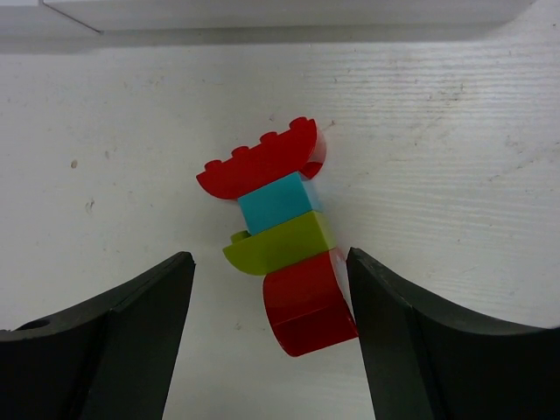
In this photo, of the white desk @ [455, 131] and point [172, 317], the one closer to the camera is point [172, 317].
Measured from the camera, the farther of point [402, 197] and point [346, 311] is point [402, 197].
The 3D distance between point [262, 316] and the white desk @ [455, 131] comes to 15 cm.
